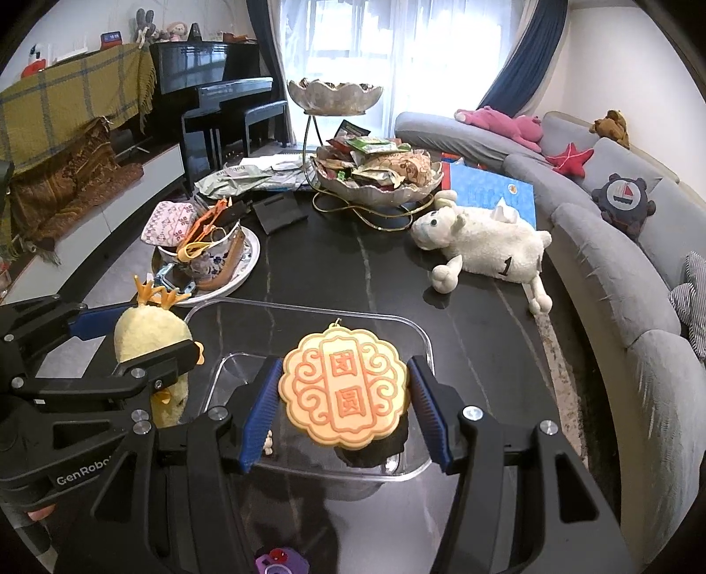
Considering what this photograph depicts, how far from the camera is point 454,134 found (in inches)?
59.18

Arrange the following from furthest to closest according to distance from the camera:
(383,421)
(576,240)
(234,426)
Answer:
(576,240), (383,421), (234,426)

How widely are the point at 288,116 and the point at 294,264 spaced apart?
2.369 metres

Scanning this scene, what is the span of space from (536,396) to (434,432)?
0.332 metres

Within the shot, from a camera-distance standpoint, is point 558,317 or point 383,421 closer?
point 383,421

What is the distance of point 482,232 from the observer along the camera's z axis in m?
0.413

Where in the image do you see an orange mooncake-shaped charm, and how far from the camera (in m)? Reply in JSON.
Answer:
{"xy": [344, 389], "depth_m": 0.108}

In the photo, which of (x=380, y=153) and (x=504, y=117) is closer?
(x=380, y=153)

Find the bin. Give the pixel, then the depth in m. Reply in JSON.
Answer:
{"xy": [423, 335], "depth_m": 0.243}

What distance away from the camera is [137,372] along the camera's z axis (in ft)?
0.288

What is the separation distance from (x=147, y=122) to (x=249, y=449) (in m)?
1.881

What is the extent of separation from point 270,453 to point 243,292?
24.6 cm

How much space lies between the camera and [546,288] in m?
1.044

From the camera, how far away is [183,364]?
125 millimetres

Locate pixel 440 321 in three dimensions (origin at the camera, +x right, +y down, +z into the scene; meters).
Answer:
(0.139, 0.050, 0.379)

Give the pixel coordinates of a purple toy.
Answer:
[278, 561]

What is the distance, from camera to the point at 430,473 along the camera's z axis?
22.5 cm

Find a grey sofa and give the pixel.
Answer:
(617,265)

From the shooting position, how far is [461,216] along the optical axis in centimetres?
39.9

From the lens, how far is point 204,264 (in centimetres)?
36.5

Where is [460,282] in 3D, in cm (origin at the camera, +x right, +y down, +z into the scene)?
(20.0, -0.8, 44.2)
